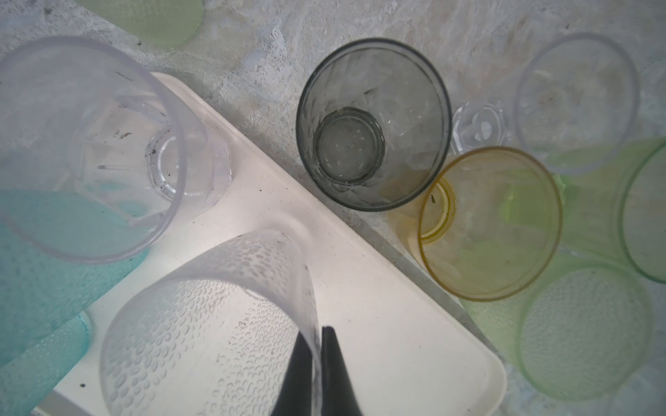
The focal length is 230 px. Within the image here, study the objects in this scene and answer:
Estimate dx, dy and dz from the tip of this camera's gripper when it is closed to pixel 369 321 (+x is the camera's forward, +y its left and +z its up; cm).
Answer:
(10.8, -4.8, -4.2)

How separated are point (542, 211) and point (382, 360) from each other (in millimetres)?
162

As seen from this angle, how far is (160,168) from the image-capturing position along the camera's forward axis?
0.184 meters

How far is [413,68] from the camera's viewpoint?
11.1 centimetres

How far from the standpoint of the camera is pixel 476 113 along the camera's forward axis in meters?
0.183

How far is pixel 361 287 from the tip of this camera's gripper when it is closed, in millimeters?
112

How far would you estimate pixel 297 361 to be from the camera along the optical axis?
0.243ft

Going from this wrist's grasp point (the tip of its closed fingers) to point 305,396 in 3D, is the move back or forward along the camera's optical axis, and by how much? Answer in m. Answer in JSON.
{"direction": "back", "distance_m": 0.032}

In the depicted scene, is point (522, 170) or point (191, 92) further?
point (191, 92)

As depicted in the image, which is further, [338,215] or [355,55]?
[338,215]

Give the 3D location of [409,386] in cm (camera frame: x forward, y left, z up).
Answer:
(21.0, -8.5, -15.1)

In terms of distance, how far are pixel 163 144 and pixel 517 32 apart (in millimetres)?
284

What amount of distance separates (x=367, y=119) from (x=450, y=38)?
8.6cm

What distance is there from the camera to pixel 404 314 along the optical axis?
0.661 feet

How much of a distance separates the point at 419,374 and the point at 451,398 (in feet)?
0.127

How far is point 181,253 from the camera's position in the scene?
192 mm

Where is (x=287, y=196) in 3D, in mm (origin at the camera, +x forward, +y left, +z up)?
(187, 23, 8)

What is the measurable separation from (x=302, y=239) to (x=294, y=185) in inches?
1.64

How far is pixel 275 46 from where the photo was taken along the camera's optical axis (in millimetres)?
177

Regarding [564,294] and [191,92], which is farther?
[191,92]

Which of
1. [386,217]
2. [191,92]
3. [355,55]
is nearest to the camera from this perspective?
[355,55]

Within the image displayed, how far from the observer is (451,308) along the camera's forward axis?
205mm

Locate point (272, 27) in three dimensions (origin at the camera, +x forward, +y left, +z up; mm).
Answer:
(176, 32, 126)

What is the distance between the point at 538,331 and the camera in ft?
0.402

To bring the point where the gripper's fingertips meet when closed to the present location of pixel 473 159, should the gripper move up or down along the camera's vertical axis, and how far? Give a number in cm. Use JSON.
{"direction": "up", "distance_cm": 7.2}

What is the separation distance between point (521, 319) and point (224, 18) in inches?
10.27

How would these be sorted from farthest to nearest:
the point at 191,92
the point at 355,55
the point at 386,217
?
the point at 386,217 → the point at 191,92 → the point at 355,55
